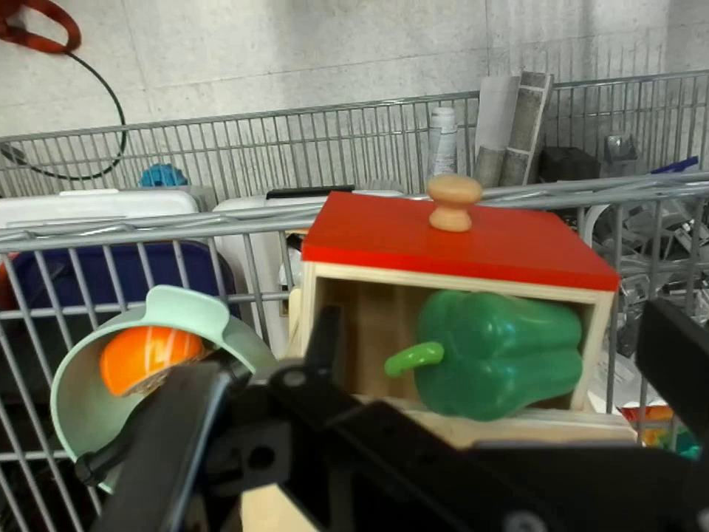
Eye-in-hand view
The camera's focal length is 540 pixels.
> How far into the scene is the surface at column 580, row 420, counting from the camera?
18.7 centimeters.
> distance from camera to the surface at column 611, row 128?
81.3 centimeters.
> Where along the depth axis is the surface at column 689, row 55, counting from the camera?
85.3 centimeters.
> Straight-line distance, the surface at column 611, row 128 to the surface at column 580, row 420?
75.1 centimeters.
